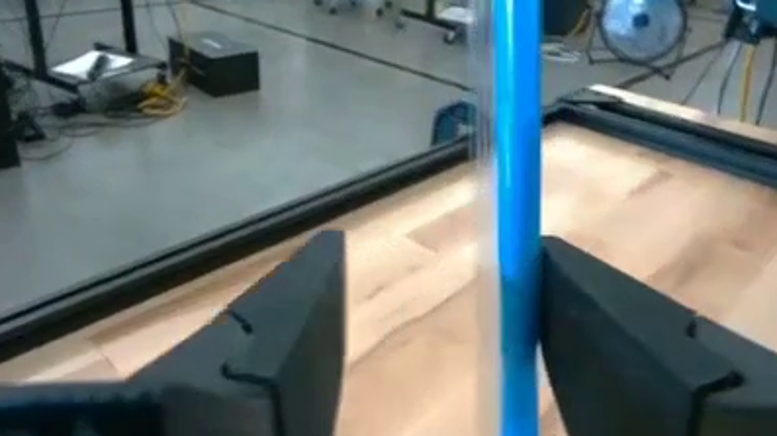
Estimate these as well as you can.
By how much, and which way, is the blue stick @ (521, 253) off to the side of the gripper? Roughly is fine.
Right 1 centimeter.
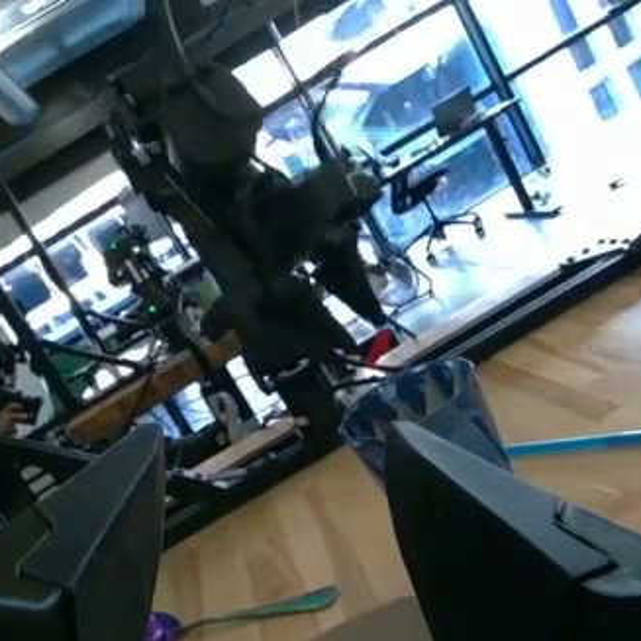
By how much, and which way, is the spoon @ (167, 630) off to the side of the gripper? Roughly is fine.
Left 6 centimeters.
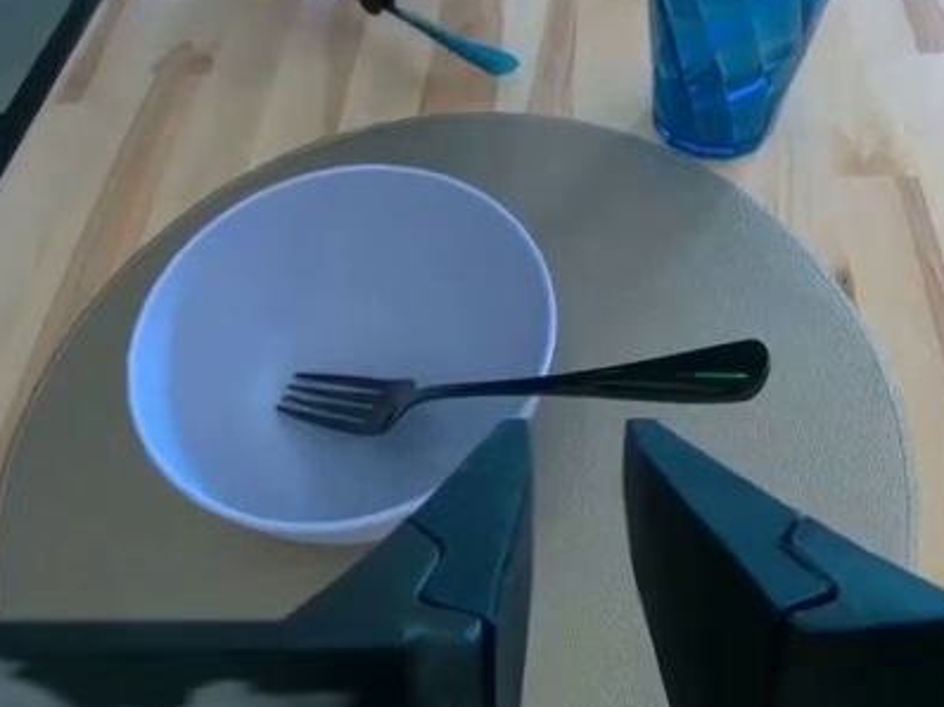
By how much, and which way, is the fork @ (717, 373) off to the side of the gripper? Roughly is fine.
Right 4 centimeters.
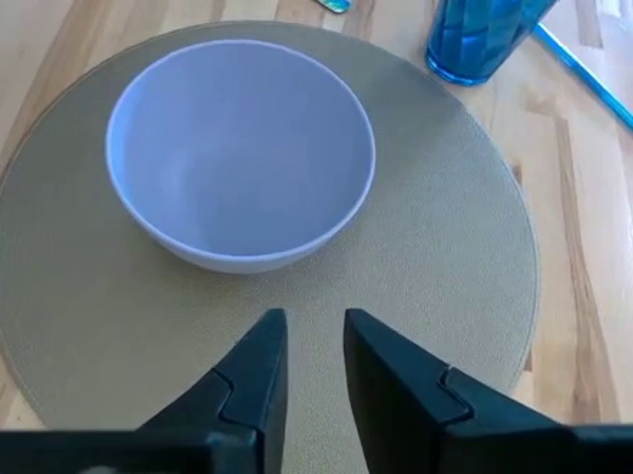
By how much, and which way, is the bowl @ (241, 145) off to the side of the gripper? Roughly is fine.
Left 4 centimeters.
